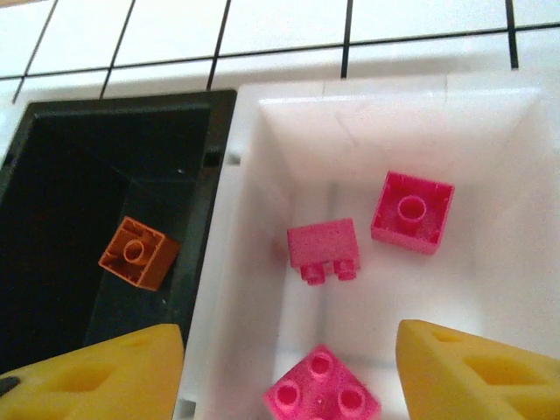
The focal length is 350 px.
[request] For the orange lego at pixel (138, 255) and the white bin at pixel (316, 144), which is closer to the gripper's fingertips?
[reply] the white bin
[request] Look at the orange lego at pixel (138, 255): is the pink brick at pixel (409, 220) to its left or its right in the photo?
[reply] right
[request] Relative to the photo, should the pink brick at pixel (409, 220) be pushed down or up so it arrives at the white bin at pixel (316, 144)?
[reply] up
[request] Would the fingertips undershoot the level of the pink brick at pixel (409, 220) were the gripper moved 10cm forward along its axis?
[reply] nope
